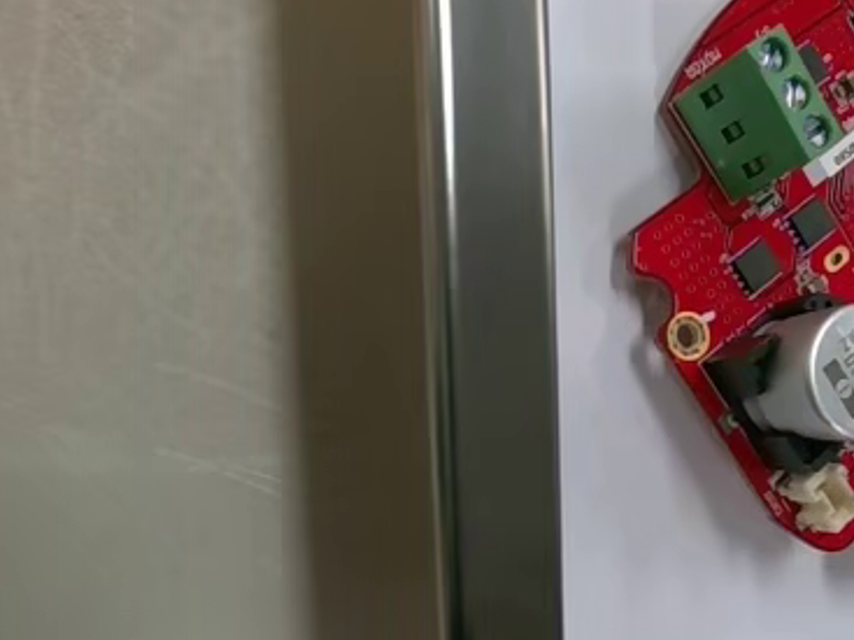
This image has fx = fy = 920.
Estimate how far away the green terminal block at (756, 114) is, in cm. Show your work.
Actual size ≈ 1.8 cm
Opposite edges: (725, 62), (790, 169)
Size in the image = √((790 - 725)² + (169 - 62)²) = 125 px
Distance = focal length · actual size / size in the image = 920 · 1.8 / 125 = 13.2 cm
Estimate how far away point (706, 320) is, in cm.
14.0
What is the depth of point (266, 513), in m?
0.12
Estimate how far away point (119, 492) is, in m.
0.11
